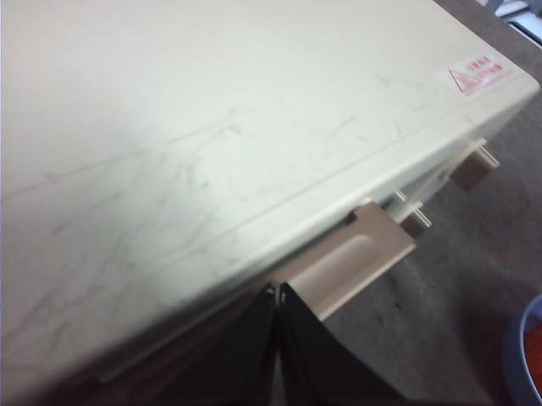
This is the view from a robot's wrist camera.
How far left/right must the TCP travel to sit in line with the blue bowl at (520, 384) (m)? Leave out the unit. Positive means right.
=> 0.191
In this wrist-cam shot, should you move up or down to point straight at the blue bowl at (520, 384)?
=> down
What's the depth to the blue bowl at (520, 384) (m)? Leave out the unit.
=> 0.302
